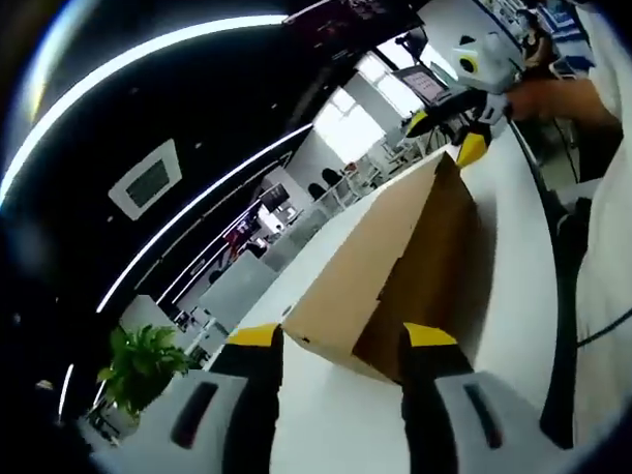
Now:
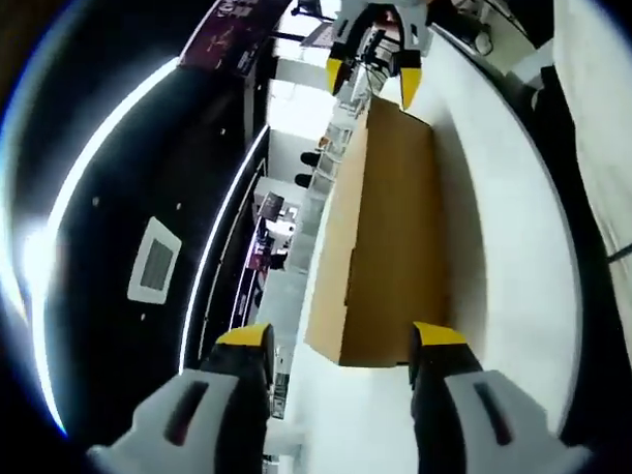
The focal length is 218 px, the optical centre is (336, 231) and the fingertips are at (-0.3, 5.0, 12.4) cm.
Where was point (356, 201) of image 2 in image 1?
[410, 224]
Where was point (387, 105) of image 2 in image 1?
[452, 164]
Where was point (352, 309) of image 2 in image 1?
[380, 306]
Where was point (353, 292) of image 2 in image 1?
[386, 291]
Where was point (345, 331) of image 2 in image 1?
[369, 324]
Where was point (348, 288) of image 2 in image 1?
[384, 286]
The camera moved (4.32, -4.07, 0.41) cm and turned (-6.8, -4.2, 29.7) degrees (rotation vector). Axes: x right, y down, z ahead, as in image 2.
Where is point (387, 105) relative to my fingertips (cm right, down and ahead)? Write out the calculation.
Same point in image 1: (452, 164)
Lens distortion: too large to triangulate
Depth ≈ 24.8 cm
Right of the camera ≈ 6.7 cm
Down from the camera ≈ -16.7 cm
Offset = (right, down, depth) − fingertips = (6.7, -16.7, 24.8) − (-0.3, 5.0, 12.4) = (7.0, -21.7, 12.4) cm
Between the fingers? no
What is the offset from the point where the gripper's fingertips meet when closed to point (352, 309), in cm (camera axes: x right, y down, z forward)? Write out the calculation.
Same point in image 1: (380, 306)
Lens distortion: small
With the camera's turn undone = (380, 306) rotated by (6.8, 4.2, -29.7) degrees = (420, 245)
Shift in x = 420 − 352 = 68 px
Pixels from centre = 420 − 336 = 84 px
Depth = (focal length × move right − pixels from centre × move ahead) ÷ shift = (218 × 4.32 − 84 × 0.41) ÷ 68 = (941.76 − 34.44) ÷ 68 = 907.32 ÷ 68 = 13.3 cm
Right of the camera ≈ 1.0 cm
Down from the camera ≈ 5.0 cm
Offset = (right, down, depth) − fingertips = (1.0, 5.0, 13.3) − (-0.3, 5.0, 12.4) = (1.3, 0.0, 0.9) cm
Between the fingers? maybe
